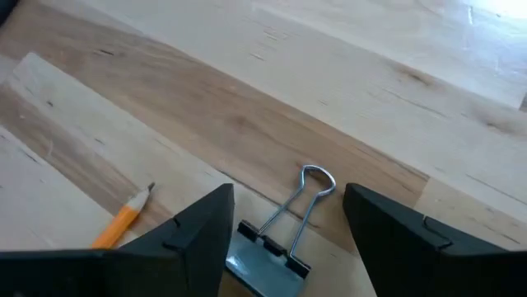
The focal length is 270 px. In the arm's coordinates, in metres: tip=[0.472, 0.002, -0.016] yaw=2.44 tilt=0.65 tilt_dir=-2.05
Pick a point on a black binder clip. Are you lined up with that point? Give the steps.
Black binder clip: pixel (267, 266)
Where the gripper would land if lowered vertically: (293, 194)
Offset right in the picture: about -0.009 m
Offset up in the picture: about -0.026 m
Picture right, in the arm's axes = (cos(yaw), sin(yaw)) = (cos(2.44), sin(2.44)) = (-0.764, 0.645)
Picture up, in the arm's axes = (-sin(yaw), cos(yaw)) = (-0.645, -0.764)
Move = offset right * picture right + offset up * picture up = -0.009 * (-0.764, 0.645) + (-0.026) * (-0.645, -0.764) = (0.024, 0.014) m
Goal = tip + move = (0.472, 0.002) + (0.024, 0.014) = (0.496, 0.016) m
Distance to move = sqrt(0.024^2 + 0.014^2) = 0.028 m
Lined up (within 0.02 m)? 0.028 >= 0.02, so no
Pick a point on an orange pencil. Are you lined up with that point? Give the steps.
Orange pencil: pixel (124, 218)
Where the gripper would land if lowered vertically: (293, 194)
Offset right in the picture: about -0.065 m
Offset up in the picture: about -0.009 m
Picture right, in the arm's axes = (cos(yaw), sin(yaw)) = (cos(2.44), sin(2.44)) = (-0.764, 0.645)
Picture up, in the arm's axes = (-sin(yaw), cos(yaw)) = (-0.645, -0.764)
Move = offset right * picture right + offset up * picture up = -0.065 * (-0.764, 0.645) + (-0.009) * (-0.645, -0.764) = (0.055, -0.035) m
Goal = tip + move = (0.472, 0.002) + (0.055, -0.035) = (0.527, -0.033) m
Distance to move = sqrt(0.055^2 + (-0.035)^2) = 0.065 m
Lined up (within 0.02 m)? 0.065 >= 0.02, so no
